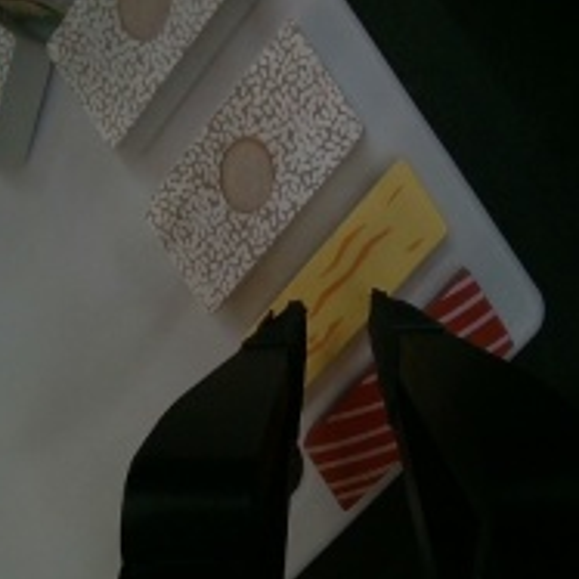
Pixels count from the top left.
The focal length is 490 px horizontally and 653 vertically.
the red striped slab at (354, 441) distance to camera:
17.5 centimeters
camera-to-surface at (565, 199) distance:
16.7 centimeters
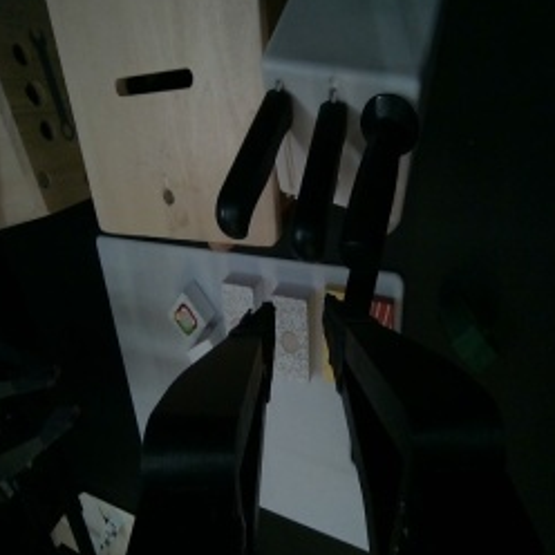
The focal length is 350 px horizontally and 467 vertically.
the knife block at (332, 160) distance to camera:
13.5 centimeters
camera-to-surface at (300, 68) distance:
14.6 centimeters
